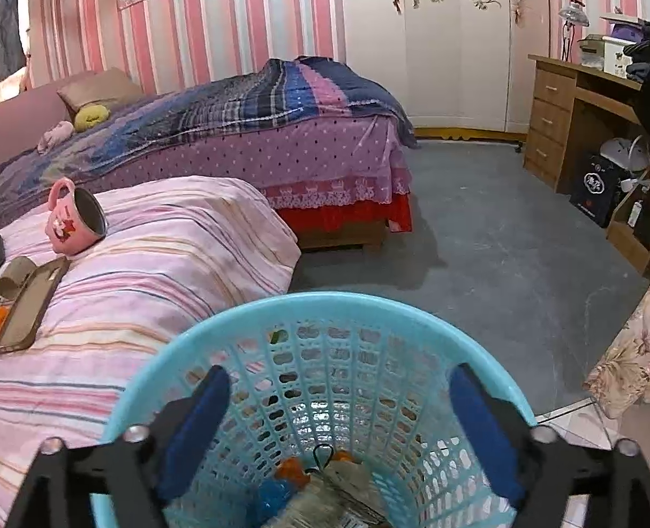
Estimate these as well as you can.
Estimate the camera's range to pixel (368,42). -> Roughly 179.4 cm from the viewpoint.
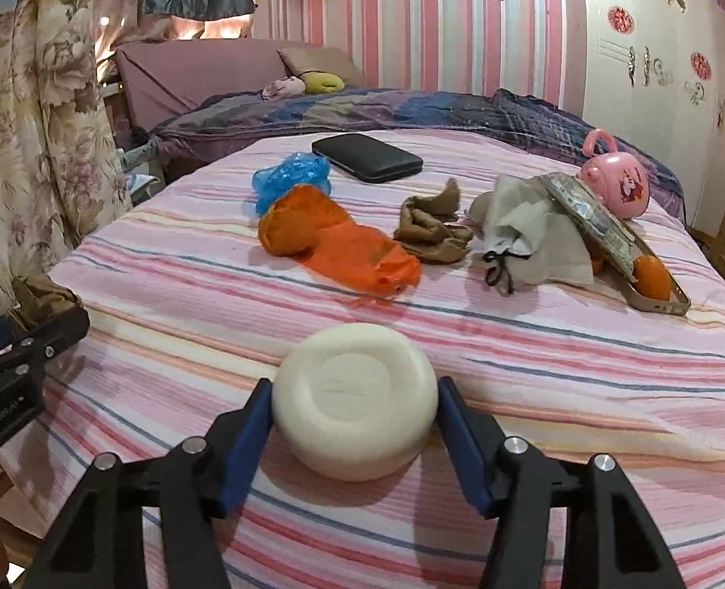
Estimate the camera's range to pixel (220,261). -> Roughly 21.1 cm from the viewpoint.
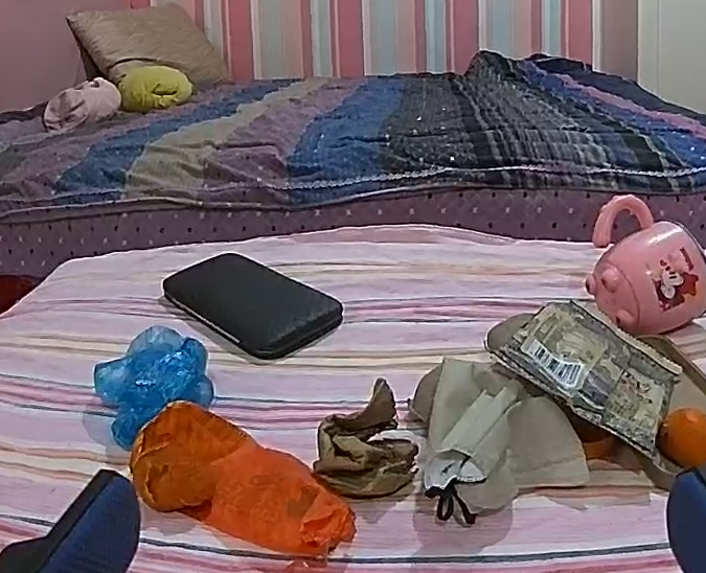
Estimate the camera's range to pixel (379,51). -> Roughly 286.6 cm from the viewpoint.
